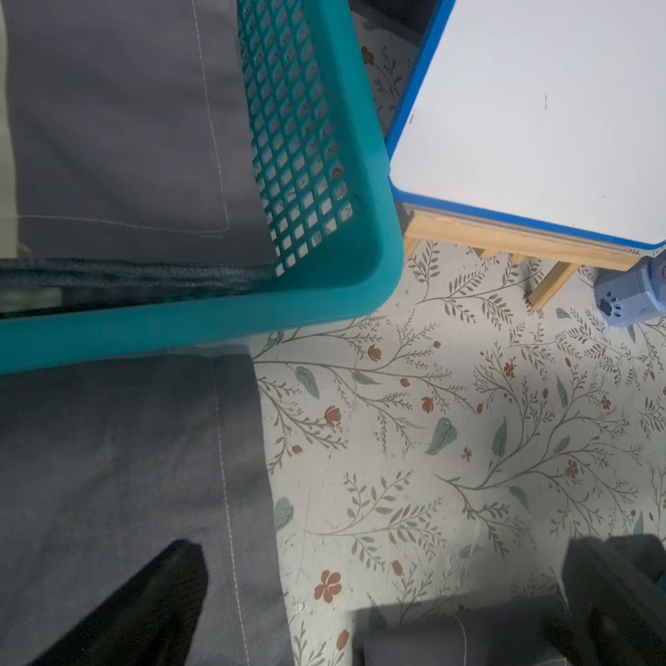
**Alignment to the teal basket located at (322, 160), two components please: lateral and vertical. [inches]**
left by 1.1, then up by 3.0

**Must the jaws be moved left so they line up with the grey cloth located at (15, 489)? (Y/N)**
Y

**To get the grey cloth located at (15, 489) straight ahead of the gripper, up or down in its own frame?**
down

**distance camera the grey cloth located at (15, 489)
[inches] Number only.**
5.9

